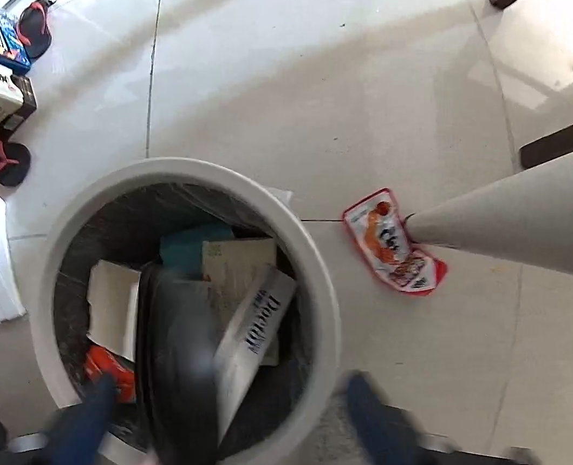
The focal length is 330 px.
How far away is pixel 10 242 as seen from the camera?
52.9 cm

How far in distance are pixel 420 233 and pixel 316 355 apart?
258mm

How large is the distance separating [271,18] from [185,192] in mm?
428

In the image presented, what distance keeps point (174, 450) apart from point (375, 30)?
60.8 cm

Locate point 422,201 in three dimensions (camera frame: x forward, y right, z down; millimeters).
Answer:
(454, 197, -50)

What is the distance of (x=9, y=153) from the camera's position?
1.686ft

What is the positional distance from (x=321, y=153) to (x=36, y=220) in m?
0.55

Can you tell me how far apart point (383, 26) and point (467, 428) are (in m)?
0.66

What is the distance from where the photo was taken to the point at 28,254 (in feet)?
1.71

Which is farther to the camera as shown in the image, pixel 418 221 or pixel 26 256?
pixel 26 256

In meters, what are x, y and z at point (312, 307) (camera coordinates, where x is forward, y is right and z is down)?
(0.206, 0.017, 0.047)

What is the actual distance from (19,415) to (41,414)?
99 mm

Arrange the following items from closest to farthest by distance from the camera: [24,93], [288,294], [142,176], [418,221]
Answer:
[142,176] < [288,294] < [418,221] < [24,93]

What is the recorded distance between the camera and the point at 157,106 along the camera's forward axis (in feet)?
1.66

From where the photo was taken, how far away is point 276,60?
0.49m

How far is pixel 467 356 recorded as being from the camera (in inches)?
16.70

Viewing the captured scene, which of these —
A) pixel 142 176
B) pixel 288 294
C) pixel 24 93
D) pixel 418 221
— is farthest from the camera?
pixel 24 93

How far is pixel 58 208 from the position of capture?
0.52 m

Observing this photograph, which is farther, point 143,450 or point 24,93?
point 24,93

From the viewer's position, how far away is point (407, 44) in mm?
465

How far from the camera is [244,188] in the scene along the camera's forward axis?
0.653ft

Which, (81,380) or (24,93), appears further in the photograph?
(24,93)

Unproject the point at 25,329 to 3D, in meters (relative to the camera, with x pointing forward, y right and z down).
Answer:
(0.518, -0.542, 0.185)
